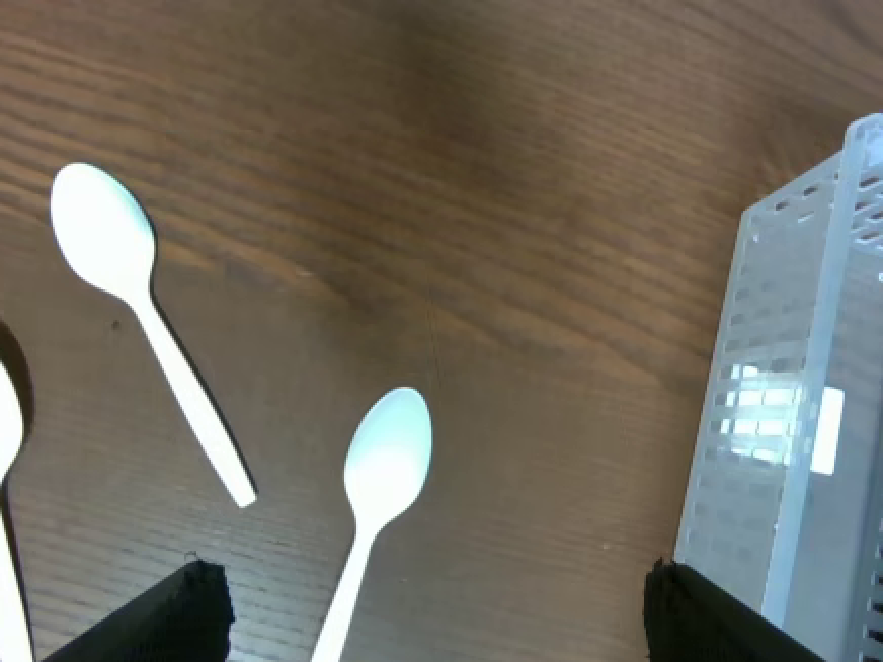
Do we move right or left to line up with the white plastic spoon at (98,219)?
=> Left
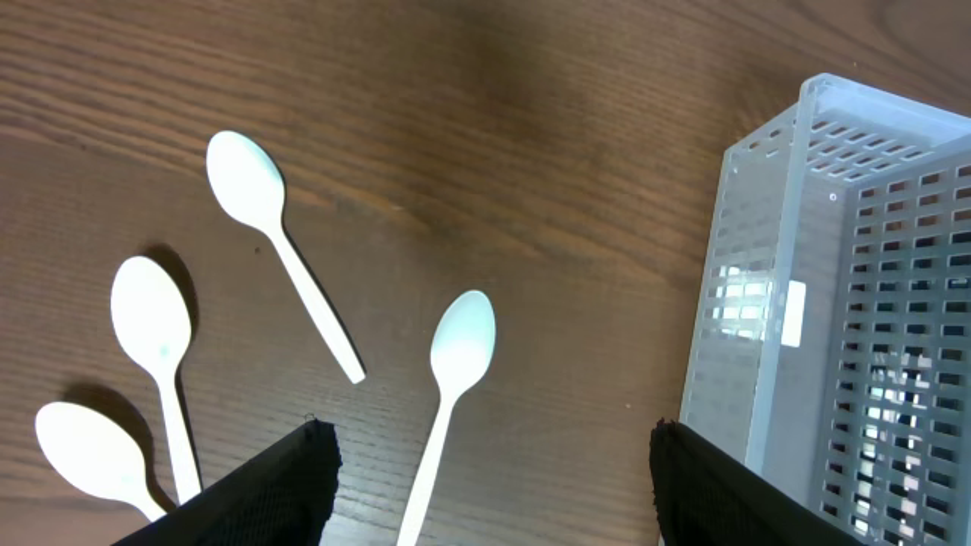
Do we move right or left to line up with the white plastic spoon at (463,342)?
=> Left
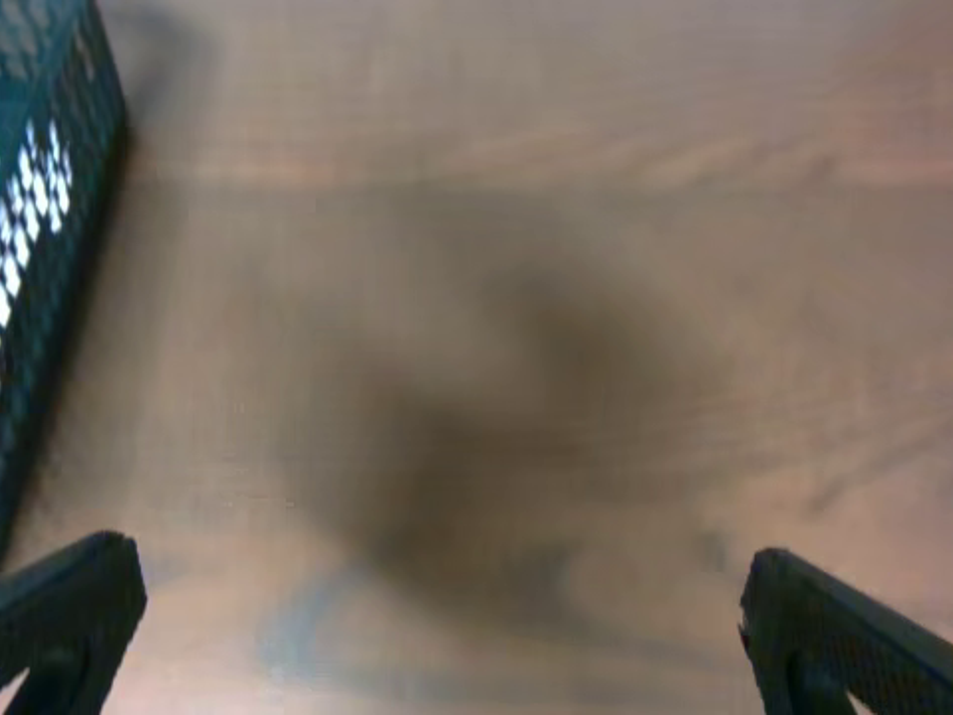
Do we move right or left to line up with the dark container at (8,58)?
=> Left
